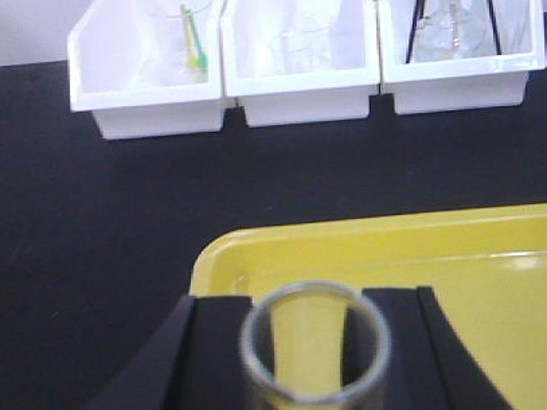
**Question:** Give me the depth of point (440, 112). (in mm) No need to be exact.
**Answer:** 677mm

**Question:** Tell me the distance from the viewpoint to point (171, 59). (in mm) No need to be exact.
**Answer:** 768mm

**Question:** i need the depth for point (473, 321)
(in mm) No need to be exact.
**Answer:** 467mm

